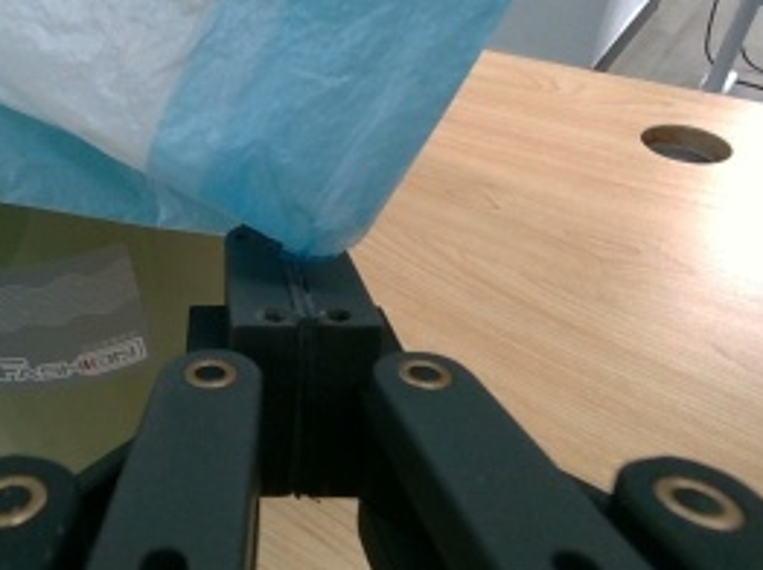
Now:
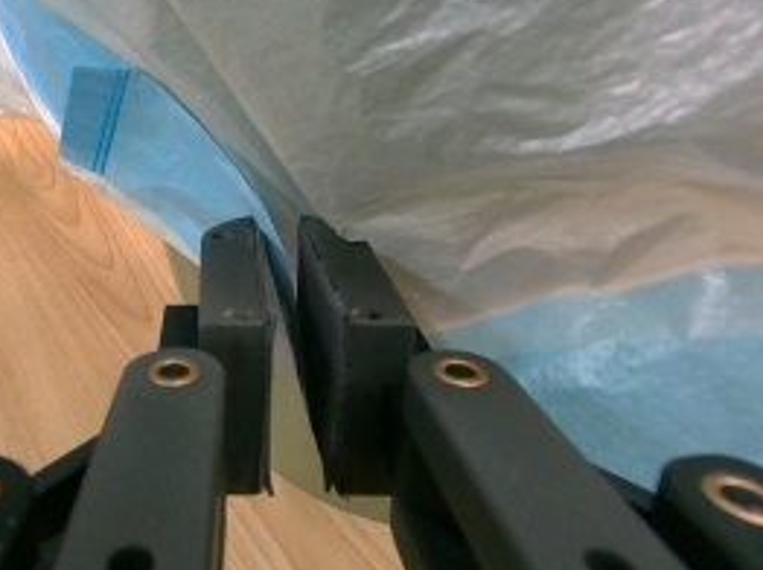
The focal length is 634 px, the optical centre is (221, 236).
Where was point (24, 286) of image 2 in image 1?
out of view
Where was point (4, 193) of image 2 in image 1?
out of view
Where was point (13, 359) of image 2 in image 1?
out of view
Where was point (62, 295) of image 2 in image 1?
out of view
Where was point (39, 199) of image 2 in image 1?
out of view
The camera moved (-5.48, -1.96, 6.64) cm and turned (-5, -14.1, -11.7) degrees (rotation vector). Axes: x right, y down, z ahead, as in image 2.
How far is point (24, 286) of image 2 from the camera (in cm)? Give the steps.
Match in image 1: out of view, so can't triangulate
Depth by eye ~ 29.0 cm
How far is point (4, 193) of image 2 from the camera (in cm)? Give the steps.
Match in image 1: out of view, so can't triangulate
Depth by eye ~ 34.6 cm
